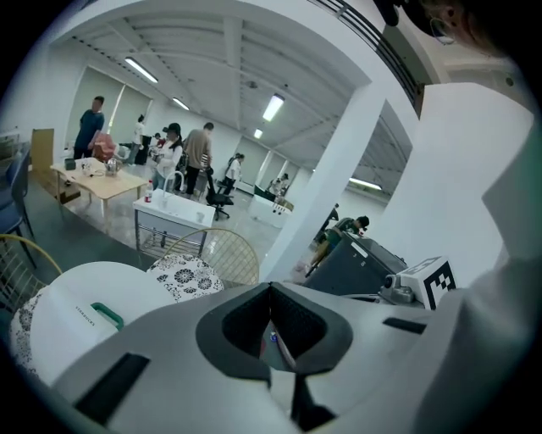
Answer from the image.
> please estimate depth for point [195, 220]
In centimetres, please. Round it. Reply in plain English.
Point [195, 220] sits 104 centimetres from the camera.
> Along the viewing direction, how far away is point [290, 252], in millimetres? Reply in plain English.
The estimated depth of point [290, 252] from the camera is 1160 millimetres.
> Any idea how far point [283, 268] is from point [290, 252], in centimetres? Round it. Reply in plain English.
The real-world distance between point [283, 268] and point [290, 252] is approximately 21 centimetres.
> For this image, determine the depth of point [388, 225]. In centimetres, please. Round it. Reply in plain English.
From the lens, point [388, 225] is about 114 centimetres away.
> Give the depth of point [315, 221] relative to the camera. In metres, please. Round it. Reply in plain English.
The camera sees point [315, 221] at a depth of 1.07 metres.
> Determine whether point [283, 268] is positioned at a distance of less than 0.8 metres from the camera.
No.
